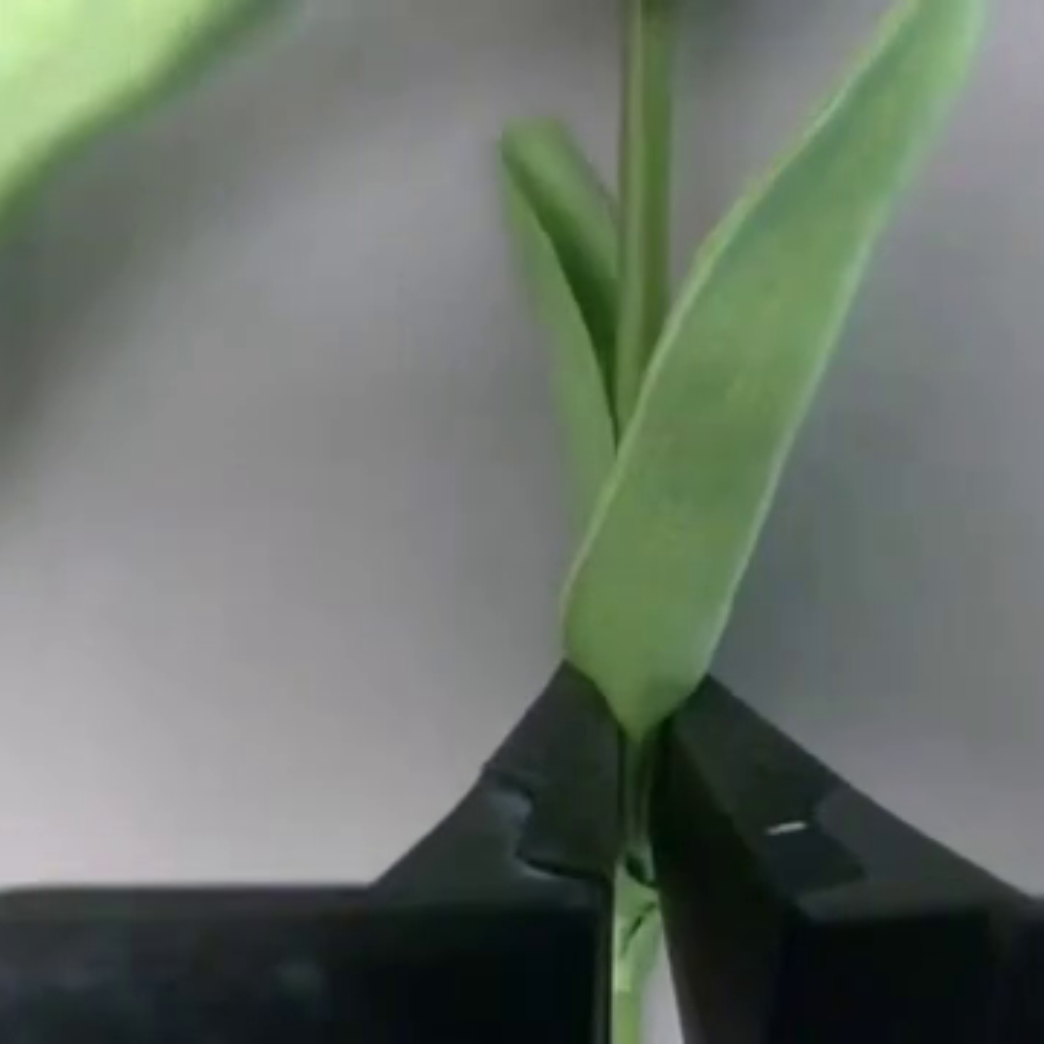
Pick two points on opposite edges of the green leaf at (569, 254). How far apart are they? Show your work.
True size ≈ 3.1 cm
Edges: (542, 126), (612, 455)
Size in pixels = sqrt((612 - 542)^2 + (455 - 126)^2) = 336 px
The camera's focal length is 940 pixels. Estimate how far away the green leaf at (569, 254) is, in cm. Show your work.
Depth = focal length * true size / size in pixels = 940 * 3.1 / 336 = 8.7 cm
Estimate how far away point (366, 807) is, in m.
0.116
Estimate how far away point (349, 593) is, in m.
0.105
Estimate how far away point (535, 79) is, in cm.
8.1
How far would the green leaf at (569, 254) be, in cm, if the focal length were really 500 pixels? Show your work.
Depth = focal length * true size / size in pixels = 500 * 3.1 / 336 = 4.6 cm
